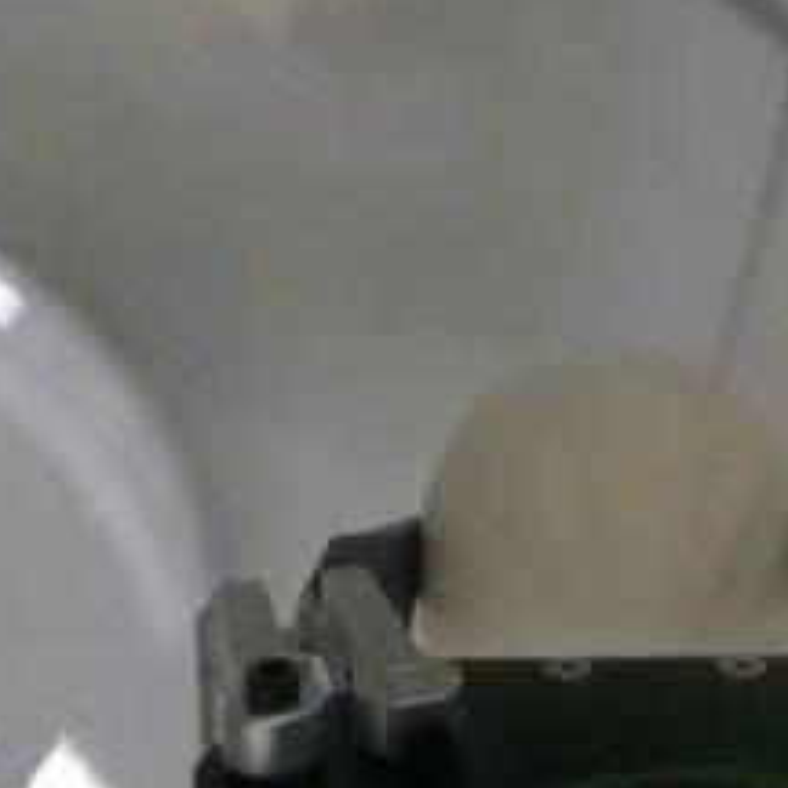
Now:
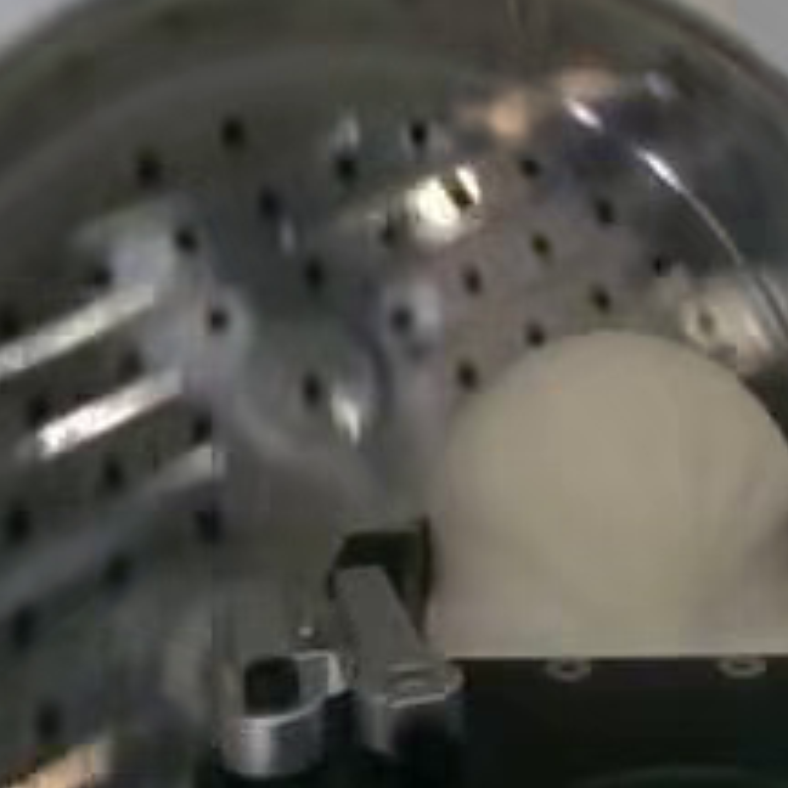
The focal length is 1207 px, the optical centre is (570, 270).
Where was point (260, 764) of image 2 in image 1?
on the gripper
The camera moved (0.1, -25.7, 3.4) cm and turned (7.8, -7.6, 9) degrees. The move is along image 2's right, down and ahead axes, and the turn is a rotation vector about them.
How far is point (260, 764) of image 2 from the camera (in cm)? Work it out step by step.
Match in image 1: it moves with the camera, so can't triangulate
Depth ≈ 14.4 cm
